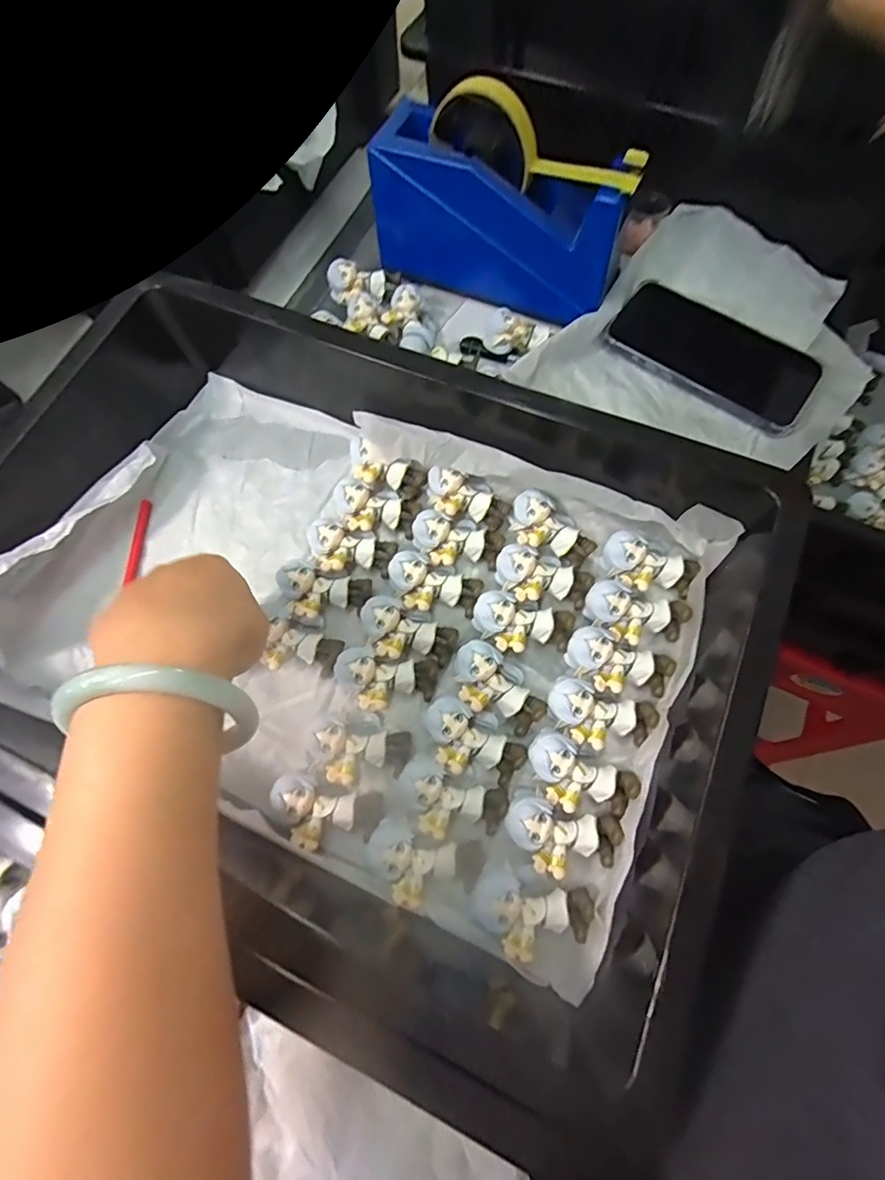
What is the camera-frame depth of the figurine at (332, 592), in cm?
32.6
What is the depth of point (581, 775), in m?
0.271
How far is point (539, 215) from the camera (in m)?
0.349
